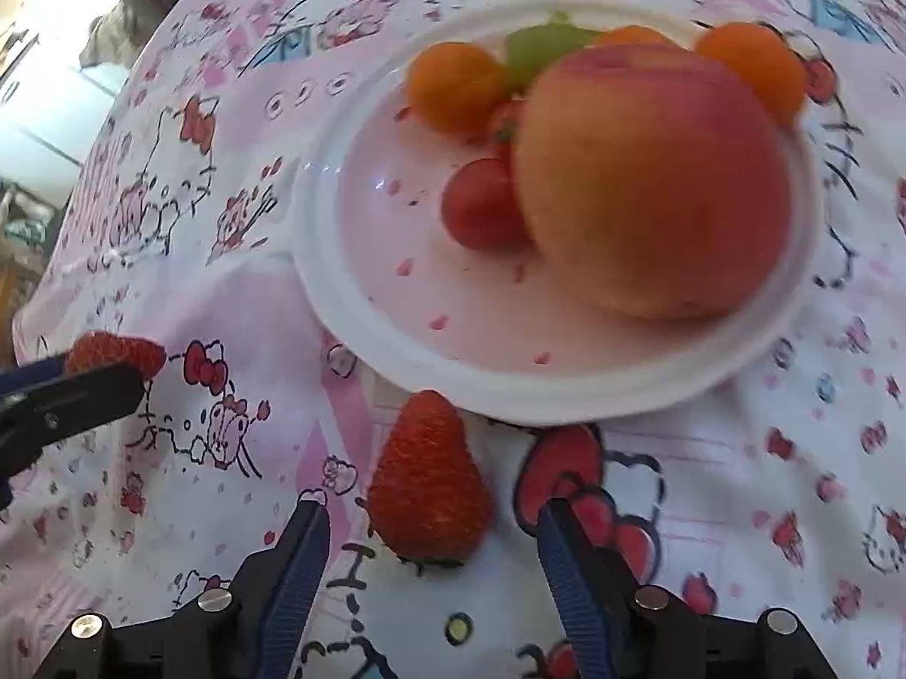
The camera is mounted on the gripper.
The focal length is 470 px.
For grasp planning: is the width of the strawberry @ column 428, row 497 more than 6cm? Return a boolean. false
Hey, in this wrist-cam shot, is the green fruit @ column 533, row 48 down or up from the strawberry @ column 428, row 497? up
